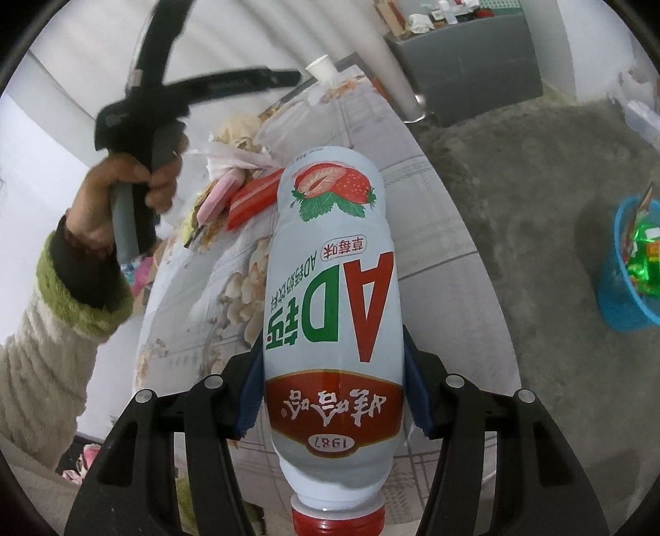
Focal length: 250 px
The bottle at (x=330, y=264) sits 9.7 centimeters from the camera.
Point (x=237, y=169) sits 33.8 centimeters from the camera.
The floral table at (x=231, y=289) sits 26.0 centimeters from the camera.
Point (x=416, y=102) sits 86.8 centimeters from the camera.
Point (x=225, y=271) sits 28.9 centimeters from the camera.
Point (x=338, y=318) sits 8.7 centimeters from the camera.
